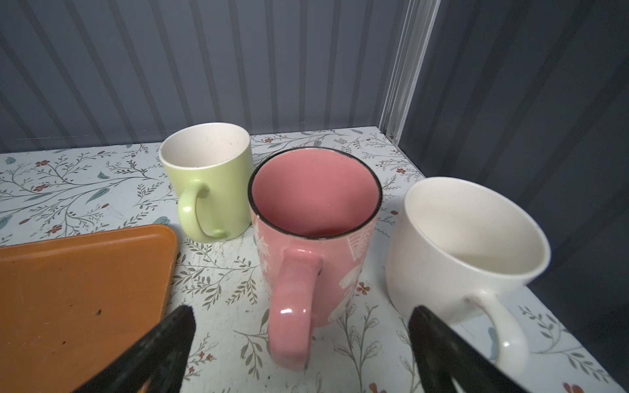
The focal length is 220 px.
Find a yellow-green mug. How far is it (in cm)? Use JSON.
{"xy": [206, 159], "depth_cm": 24.9}
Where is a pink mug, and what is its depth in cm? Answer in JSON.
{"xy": [315, 190], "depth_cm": 19.8}
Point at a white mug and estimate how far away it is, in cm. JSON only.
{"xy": [470, 249], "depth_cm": 18.6}
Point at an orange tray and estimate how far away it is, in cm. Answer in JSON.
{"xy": [84, 288], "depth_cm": 20.5}
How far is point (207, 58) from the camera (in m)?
0.37
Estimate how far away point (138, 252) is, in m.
0.24
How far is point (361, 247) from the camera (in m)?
0.13
